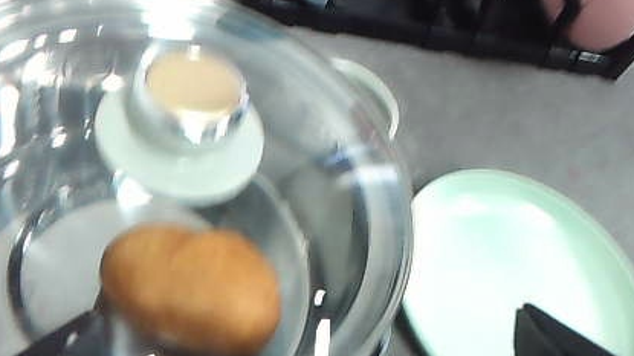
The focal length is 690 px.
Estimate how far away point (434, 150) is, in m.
0.594
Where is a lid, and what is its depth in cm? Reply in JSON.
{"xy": [74, 115], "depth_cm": 37.7}
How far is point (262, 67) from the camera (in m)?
0.402
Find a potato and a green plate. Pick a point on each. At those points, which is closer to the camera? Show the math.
Potato: pixel (199, 291), depth: about 33.0 cm
Green plate: pixel (501, 243), depth: about 55.2 cm
Comparison: 33.0 < 55.2
Closer to the camera: potato
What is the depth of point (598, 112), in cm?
69.8
